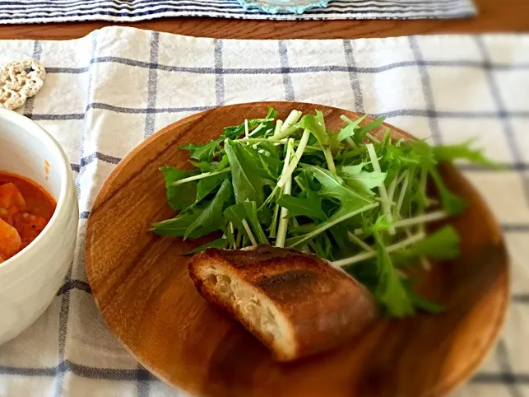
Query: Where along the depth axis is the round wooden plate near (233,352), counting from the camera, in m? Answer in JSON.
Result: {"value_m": 0.483}
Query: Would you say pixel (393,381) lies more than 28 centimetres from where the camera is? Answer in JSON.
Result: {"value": true}
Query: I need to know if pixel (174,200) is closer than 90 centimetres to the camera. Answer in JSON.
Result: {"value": true}
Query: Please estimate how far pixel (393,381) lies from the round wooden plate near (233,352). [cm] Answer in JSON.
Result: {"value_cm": 6.9}
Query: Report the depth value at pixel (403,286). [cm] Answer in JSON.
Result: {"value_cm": 46.9}
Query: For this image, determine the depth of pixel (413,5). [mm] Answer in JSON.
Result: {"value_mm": 719}
